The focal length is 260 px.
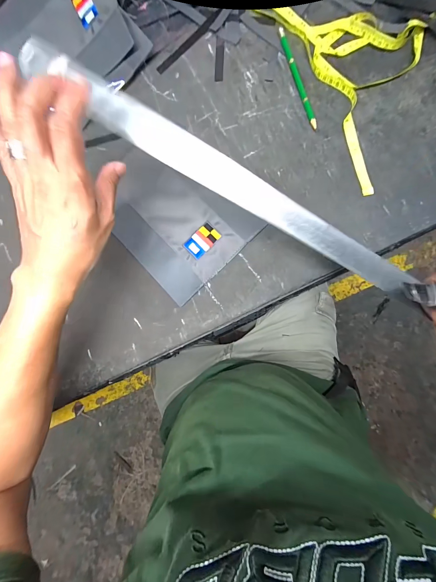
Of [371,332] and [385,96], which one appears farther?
[371,332]

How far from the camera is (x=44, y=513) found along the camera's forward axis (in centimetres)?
128.4

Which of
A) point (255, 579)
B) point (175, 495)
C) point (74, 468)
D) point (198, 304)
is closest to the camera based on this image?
point (255, 579)

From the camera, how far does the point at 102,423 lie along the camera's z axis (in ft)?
4.056

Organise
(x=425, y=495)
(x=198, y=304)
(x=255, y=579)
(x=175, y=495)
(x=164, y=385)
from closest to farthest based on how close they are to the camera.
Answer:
(x=255, y=579), (x=175, y=495), (x=198, y=304), (x=164, y=385), (x=425, y=495)

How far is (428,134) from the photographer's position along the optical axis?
0.352 m

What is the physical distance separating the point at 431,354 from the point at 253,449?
3.944 feet

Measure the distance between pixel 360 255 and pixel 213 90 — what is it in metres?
0.329

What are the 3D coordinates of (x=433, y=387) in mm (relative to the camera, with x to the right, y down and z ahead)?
(946, 422, 1136)

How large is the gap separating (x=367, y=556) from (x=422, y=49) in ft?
1.902

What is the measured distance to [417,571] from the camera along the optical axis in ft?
0.553

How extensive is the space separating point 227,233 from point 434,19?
411 mm

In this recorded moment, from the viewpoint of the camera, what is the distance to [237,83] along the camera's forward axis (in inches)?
15.35

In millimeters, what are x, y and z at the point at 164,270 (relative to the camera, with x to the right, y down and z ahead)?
(-77, -30, 371)

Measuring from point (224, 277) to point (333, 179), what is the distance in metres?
0.204

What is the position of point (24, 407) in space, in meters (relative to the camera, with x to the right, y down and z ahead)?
(-0.189, 0.114, 0.252)

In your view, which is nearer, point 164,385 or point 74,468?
point 164,385

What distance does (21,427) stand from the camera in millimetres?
256

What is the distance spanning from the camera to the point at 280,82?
379 millimetres

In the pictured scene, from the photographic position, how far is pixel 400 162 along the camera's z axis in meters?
0.353

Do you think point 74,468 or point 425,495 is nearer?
point 425,495

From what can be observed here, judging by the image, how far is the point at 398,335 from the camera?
1130 mm

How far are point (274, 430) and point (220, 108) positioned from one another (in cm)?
45.2
